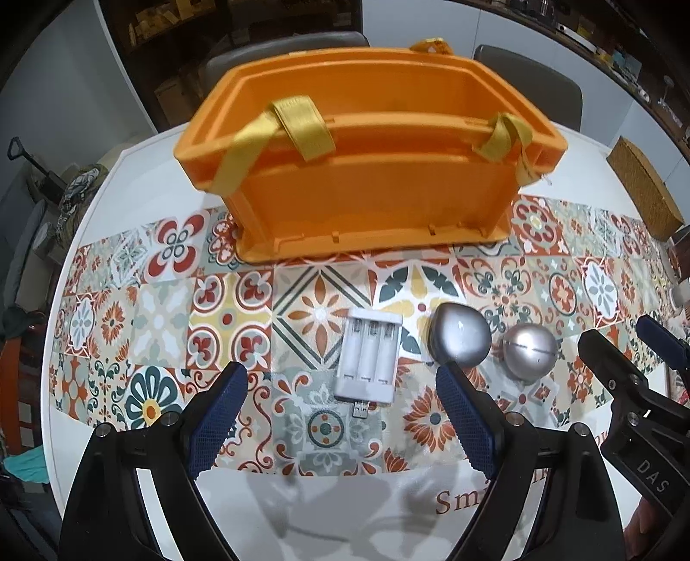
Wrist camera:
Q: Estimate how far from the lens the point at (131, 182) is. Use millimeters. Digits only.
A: 354
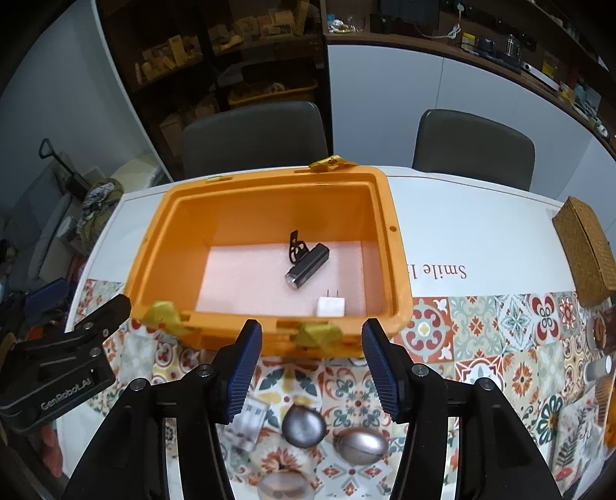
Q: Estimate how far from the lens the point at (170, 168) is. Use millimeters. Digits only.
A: 1015
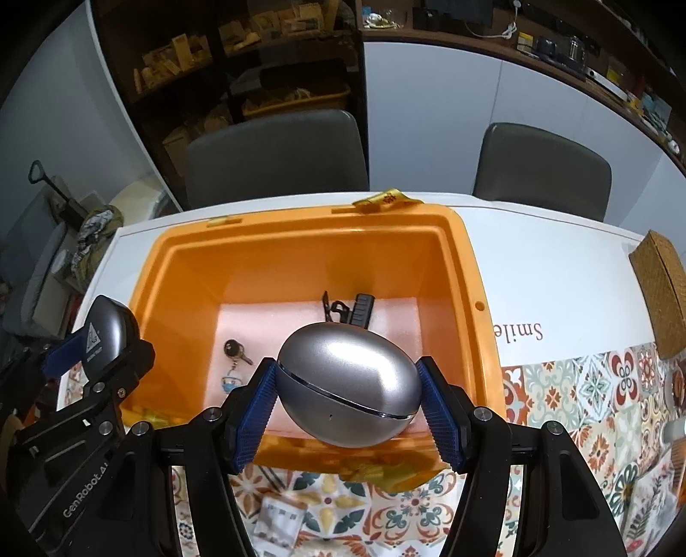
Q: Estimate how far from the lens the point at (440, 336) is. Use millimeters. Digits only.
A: 216
